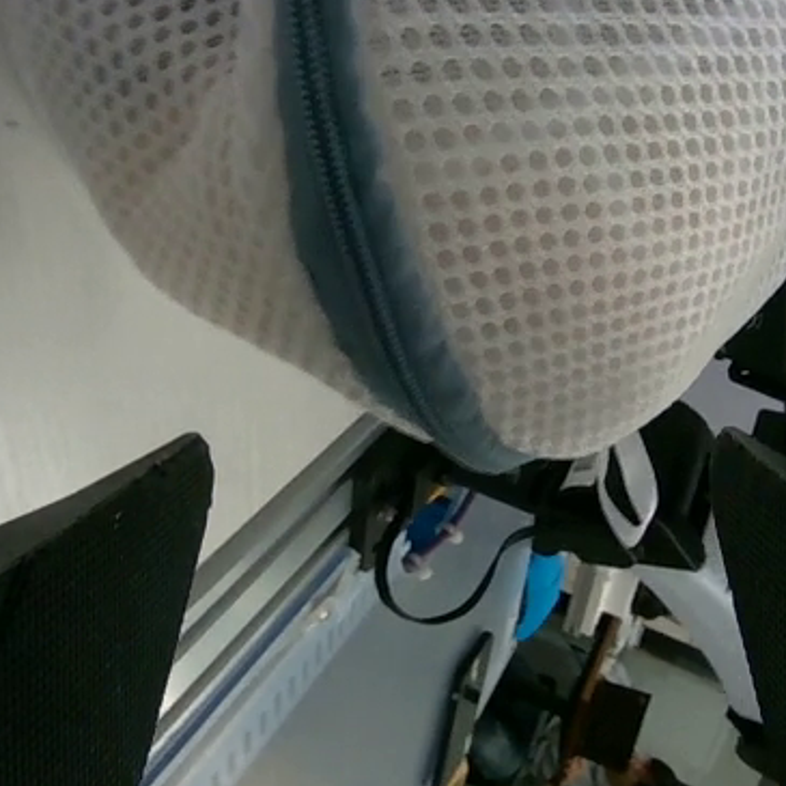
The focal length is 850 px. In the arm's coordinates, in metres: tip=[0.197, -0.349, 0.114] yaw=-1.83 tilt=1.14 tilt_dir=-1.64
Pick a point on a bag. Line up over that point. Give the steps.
Bag: pixel (464, 106)
Spot straight below the gripper: (17, 293)
Gap right in the picture ≈ 0.000 m
Gap up in the picture ≈ 0.063 m
Picture right, in the arm's axes = (cos(yaw), sin(yaw)) = (cos(-1.83), sin(-1.83)) = (-0.256, -0.967)
Picture up, in the arm's axes = (-sin(yaw), cos(yaw)) = (0.967, -0.256)
Move = gap right · picture right + gap up · picture up = 0.000 · (-0.256, -0.967) + 0.063 · (0.967, -0.256) = (0.061, -0.016) m
New position = tip + move = (0.197, -0.349) + (0.061, -0.016) = (0.258, -0.365) m
Length of the move = √(0.061² + (-0.016)²) = 0.063 m
Lined up before the move (within 0.02 m)? 0.063 ≥ 0.02, so no
